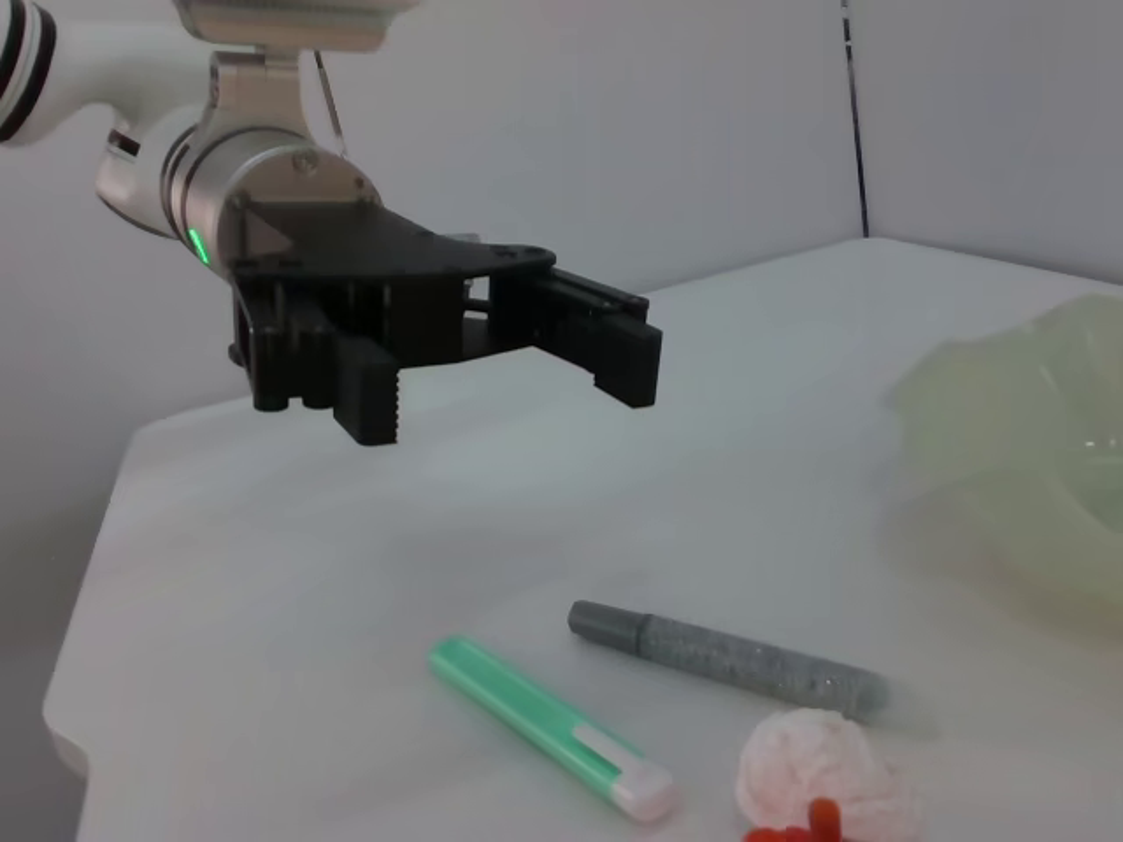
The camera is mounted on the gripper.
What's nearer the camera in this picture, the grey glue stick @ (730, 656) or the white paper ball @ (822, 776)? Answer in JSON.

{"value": "white paper ball"}

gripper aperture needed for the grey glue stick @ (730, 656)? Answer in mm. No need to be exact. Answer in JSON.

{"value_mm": 15}

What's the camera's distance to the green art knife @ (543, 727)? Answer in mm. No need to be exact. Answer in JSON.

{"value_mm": 318}

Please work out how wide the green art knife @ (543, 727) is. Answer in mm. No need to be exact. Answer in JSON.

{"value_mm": 15}

